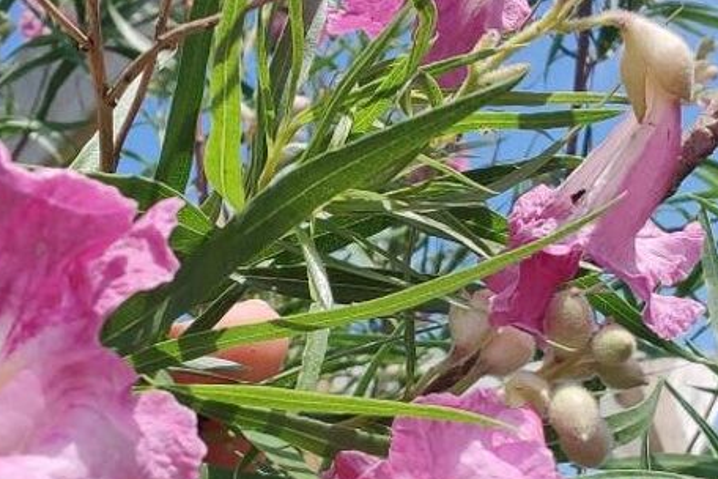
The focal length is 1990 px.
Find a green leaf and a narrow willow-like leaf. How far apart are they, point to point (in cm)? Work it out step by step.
Green leaf: at (342, 312), depth ≈ 28.3 cm
Narrow willow-like leaf: at (325, 404), depth ≈ 28.3 cm
Gap across the image ≈ 1.3 cm
Depth gap = 28.3 - 28.3 = 0.0 cm
Straight-line distance = √(gap across the image² + depth gap²) = √(1.3² + 0.0²) = 1.3 cm
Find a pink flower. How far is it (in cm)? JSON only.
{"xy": [8, 389], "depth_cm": 25.3}
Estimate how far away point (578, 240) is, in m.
0.321
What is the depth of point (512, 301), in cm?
31.6
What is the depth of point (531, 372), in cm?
33.1
